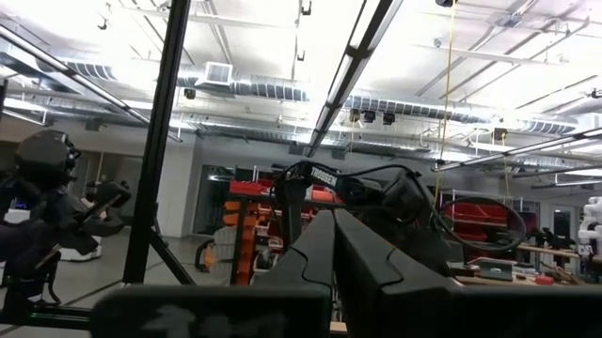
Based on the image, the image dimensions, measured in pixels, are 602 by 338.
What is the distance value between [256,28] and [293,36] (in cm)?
40.2

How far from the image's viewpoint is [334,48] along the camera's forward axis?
11.248ft

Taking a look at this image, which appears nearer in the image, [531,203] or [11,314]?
[11,314]

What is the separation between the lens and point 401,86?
4131 millimetres

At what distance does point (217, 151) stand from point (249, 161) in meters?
0.577

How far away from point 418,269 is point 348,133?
5.019 m

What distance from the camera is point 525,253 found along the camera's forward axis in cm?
339.6

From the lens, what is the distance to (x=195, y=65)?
12.723 ft

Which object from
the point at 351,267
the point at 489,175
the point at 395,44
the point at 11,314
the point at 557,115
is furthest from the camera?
the point at 489,175

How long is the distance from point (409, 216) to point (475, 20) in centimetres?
311.7

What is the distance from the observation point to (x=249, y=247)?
94.40 inches

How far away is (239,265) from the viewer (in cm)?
243.9

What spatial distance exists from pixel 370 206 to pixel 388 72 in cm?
363.9

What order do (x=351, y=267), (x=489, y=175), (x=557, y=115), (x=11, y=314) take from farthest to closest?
(x=489, y=175) → (x=557, y=115) → (x=11, y=314) → (x=351, y=267)

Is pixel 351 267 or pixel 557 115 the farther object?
pixel 557 115

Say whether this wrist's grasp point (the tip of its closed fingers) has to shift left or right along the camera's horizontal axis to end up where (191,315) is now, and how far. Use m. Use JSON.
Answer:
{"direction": "left", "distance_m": 0.024}

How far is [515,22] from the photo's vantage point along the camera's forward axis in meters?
2.840

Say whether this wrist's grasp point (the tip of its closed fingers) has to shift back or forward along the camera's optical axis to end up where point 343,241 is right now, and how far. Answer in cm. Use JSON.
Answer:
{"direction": "back", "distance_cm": 2.6}

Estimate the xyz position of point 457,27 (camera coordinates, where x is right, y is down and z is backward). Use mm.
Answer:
(1572, -1451, -3047)

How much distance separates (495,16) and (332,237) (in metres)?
3.581

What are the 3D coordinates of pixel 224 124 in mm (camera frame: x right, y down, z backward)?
(-1278, -757, -4965)

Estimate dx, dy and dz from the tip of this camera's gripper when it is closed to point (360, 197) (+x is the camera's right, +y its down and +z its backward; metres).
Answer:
(0.101, 0.033, -0.471)

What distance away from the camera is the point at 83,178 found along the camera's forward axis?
4658 mm

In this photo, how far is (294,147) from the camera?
5311 millimetres

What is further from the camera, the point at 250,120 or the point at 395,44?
the point at 250,120

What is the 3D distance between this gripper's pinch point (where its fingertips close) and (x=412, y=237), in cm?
47.0

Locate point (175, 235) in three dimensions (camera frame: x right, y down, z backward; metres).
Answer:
(-2.070, 1.055, -4.926)
